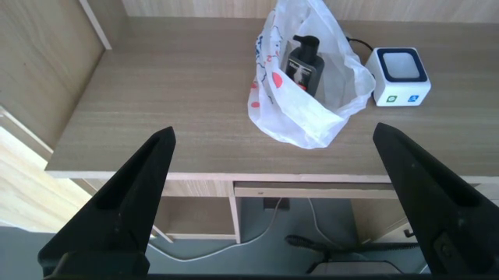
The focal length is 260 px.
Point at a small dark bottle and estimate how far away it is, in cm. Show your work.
Position in the image: (306, 62)
Endpoints: (288, 59), (323, 68)
Size in pixels = sqrt((323 - 288)^2 + (68 - 59)^2) = 36 px
Real size ≈ 6.2 cm
Distance = focal length * real size / size in pixels = 260 * 6.2 / 36 = 44.8 cm
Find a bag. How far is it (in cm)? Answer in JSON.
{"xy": [302, 120], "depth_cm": 41.1}
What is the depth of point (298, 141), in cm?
42.0
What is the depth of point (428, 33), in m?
0.659
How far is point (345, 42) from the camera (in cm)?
52.0
